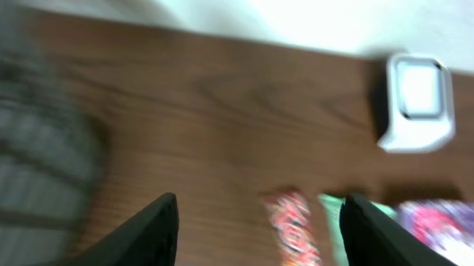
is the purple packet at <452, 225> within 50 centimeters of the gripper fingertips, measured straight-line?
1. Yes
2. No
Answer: 1
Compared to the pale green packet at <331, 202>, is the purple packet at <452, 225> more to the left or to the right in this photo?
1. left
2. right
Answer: 2
